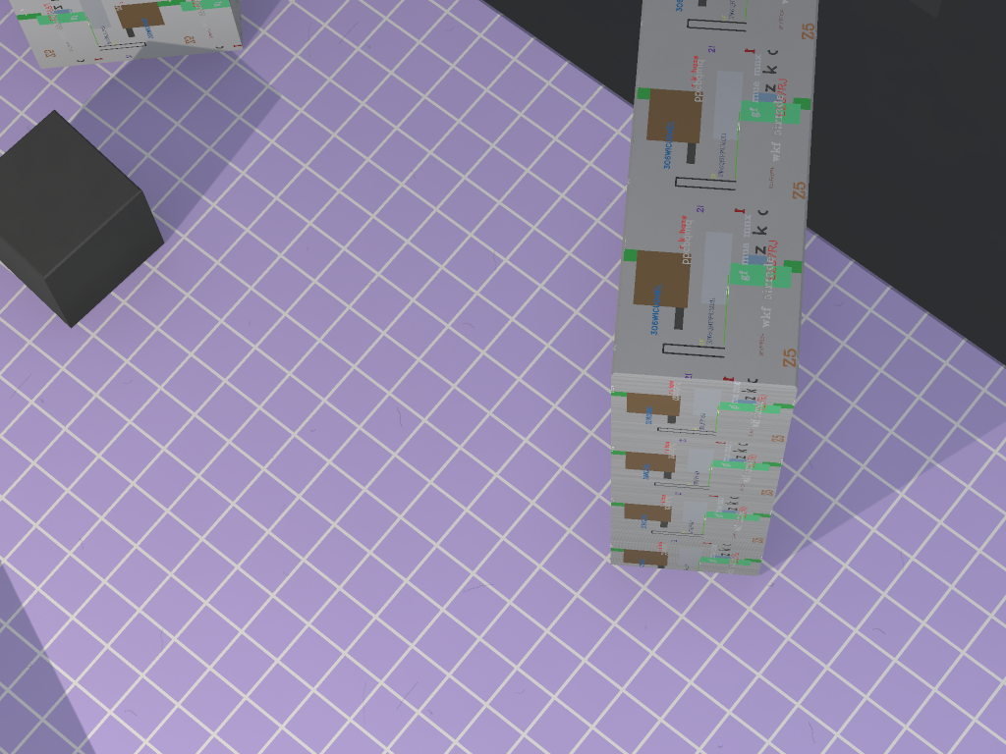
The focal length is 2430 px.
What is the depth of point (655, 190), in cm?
77.7
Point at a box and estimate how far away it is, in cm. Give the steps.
Pixel: (710, 280)
Edges: (619, 278), (802, 289)
Span in the image = √((802 − 619)² + (289 − 278)²) = 183 px
True span ≈ 5.7 cm
Depth = focal length × true span ÷ span in the image = 2430 × 5.7 ÷ 183 = 75.7 cm
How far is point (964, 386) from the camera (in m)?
0.97
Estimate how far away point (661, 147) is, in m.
0.78
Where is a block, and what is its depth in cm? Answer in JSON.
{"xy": [70, 219], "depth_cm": 95.6}
